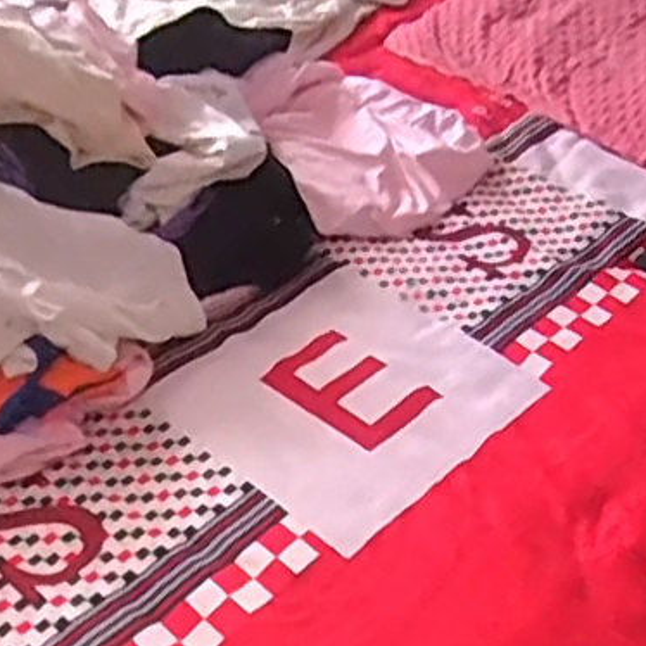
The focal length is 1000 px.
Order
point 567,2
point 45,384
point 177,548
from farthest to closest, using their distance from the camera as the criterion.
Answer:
point 567,2
point 45,384
point 177,548

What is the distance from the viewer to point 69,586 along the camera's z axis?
82.5cm

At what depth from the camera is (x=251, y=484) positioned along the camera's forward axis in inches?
35.18

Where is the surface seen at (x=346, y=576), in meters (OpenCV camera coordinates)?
(0.018, 0.208, 0.808)

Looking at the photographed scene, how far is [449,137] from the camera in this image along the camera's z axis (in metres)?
1.29

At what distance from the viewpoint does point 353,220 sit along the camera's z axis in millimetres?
1201

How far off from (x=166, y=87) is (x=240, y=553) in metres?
0.61

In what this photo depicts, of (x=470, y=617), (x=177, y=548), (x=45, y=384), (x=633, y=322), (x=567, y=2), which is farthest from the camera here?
(x=567, y=2)

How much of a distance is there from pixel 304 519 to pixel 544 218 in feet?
1.76

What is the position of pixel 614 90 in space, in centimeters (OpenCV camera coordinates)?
(38.7, -30.6, 133.8)

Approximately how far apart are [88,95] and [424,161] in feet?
1.29

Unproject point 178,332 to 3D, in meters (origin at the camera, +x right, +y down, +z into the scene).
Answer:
(-0.145, 0.013, 1.069)

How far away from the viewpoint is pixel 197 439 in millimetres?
953

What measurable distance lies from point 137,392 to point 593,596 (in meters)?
0.48

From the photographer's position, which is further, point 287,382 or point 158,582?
point 287,382

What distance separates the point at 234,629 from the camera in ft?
2.55

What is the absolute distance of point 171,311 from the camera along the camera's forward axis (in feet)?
3.52

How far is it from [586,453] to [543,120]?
1.885 ft

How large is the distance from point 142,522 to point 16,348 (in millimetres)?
201

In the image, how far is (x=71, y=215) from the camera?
42.81 inches

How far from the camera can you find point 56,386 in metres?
0.95

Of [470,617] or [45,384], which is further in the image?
[45,384]

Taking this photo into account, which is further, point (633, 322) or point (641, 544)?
point (633, 322)
